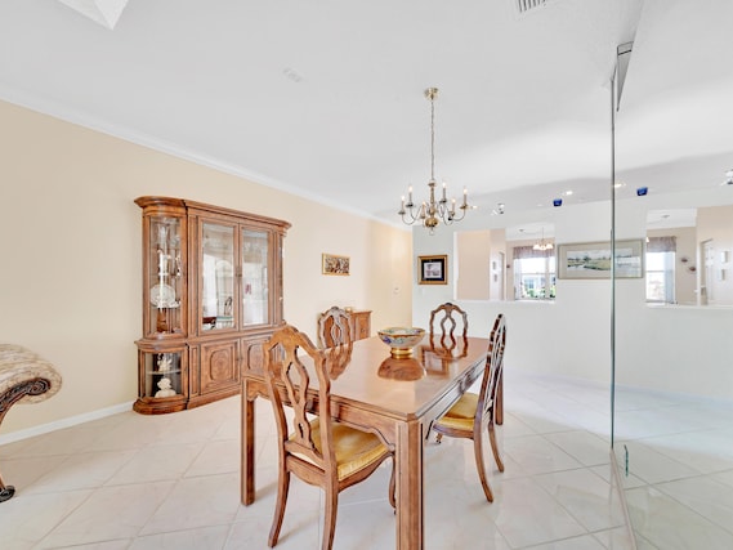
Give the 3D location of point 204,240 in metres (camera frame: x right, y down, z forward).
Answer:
(-1.64, -0.36, 3.24)

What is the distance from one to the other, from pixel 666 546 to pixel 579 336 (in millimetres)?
2887

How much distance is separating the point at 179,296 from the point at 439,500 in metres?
2.80

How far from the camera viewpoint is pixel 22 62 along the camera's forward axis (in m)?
2.06

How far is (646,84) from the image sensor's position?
1.93m

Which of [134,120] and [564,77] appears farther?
[134,120]

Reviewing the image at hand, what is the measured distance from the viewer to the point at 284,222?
3.93 m

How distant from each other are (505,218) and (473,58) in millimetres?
2942

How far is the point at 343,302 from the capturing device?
5.45 metres

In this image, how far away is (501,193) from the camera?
4.50 meters

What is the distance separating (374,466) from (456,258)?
3965 mm

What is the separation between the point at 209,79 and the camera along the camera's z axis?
7.07 feet

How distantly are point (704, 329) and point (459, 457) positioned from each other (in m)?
1.82

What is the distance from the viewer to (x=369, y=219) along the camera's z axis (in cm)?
614

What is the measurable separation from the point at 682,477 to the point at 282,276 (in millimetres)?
3947

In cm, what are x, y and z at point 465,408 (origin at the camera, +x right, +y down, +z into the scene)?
(61, 82, 187)

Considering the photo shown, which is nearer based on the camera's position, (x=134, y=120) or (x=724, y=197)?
(x=724, y=197)

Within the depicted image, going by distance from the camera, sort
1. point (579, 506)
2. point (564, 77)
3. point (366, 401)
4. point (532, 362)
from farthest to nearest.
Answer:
point (532, 362)
point (564, 77)
point (579, 506)
point (366, 401)

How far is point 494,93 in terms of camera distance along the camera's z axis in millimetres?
2183

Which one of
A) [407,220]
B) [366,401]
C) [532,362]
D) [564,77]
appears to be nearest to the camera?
[366,401]

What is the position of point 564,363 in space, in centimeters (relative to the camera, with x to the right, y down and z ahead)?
(256, 114, 385)

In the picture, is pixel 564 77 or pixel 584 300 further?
pixel 584 300

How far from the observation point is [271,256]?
3883 millimetres
